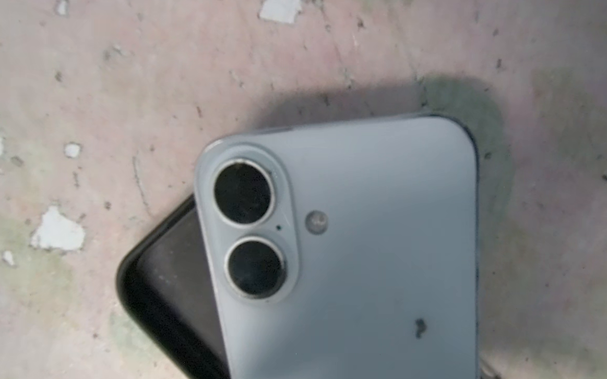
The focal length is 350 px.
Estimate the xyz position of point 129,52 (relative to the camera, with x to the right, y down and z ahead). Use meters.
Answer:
(-0.047, -0.035, 0.114)

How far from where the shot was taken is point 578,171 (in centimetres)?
9.9

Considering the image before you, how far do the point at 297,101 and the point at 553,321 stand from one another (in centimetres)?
10.6

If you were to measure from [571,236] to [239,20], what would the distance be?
116mm

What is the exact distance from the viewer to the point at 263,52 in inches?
4.29

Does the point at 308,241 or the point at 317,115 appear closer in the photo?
the point at 308,241

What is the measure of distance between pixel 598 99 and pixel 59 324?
18.2cm

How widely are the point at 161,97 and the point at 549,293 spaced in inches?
5.23

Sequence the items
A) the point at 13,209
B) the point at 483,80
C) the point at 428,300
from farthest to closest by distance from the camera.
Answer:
the point at 13,209 → the point at 483,80 → the point at 428,300

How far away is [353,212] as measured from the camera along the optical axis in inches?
3.14

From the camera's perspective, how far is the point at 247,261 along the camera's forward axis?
0.085m

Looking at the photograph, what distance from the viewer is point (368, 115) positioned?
0.349ft

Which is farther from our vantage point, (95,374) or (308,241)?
(95,374)

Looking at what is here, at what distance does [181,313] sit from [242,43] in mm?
81

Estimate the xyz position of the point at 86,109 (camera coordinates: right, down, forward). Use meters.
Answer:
(-0.061, -0.020, 0.117)

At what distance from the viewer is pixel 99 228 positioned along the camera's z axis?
0.395ft

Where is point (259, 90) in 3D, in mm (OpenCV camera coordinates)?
(-12, -26, 110)

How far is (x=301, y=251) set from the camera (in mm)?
82

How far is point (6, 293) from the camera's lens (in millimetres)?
127

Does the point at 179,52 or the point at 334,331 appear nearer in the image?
the point at 334,331

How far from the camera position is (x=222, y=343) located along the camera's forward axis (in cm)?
11.8

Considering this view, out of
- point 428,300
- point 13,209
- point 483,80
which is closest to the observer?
point 428,300

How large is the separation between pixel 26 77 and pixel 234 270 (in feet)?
0.274
